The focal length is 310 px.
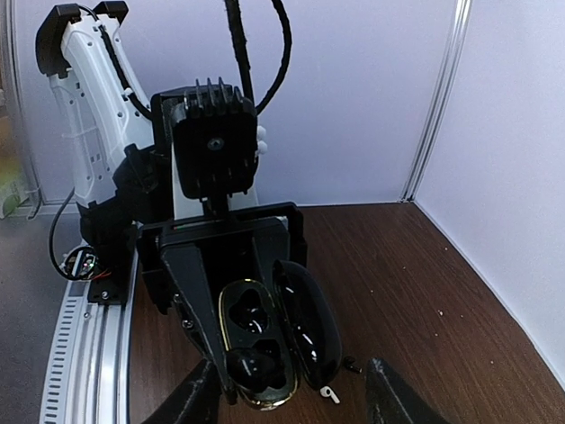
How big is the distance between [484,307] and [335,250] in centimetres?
34.2

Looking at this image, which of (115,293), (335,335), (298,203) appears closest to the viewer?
(335,335)

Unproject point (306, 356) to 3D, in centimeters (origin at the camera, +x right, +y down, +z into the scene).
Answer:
(0.8, 5.1, 10.0)

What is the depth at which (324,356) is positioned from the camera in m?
0.10

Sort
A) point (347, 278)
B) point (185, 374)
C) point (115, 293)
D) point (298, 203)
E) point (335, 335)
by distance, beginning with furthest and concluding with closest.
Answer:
1. point (298, 203)
2. point (347, 278)
3. point (115, 293)
4. point (185, 374)
5. point (335, 335)

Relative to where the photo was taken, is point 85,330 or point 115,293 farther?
point 115,293

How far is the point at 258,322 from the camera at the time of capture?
0.12 metres

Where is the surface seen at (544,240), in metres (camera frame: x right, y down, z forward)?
(0.519, 0.057, 0.446)

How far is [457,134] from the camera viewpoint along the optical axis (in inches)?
26.49

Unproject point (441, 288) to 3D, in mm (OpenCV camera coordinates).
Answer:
(320, 155, 546)

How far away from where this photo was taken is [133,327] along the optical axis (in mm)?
400

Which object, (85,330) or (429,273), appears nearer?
(85,330)

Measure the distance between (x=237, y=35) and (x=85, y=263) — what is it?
52.8 cm

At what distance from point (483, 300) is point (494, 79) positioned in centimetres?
49.1

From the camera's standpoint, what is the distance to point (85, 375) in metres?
0.31

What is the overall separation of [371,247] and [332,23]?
18.98 inches

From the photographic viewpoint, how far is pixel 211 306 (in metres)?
0.13

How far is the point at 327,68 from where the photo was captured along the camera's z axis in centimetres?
60.7

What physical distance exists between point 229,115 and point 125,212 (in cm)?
38.7

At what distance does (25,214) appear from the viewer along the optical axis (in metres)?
0.55

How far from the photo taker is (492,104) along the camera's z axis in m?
0.55

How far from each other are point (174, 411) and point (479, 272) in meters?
0.73
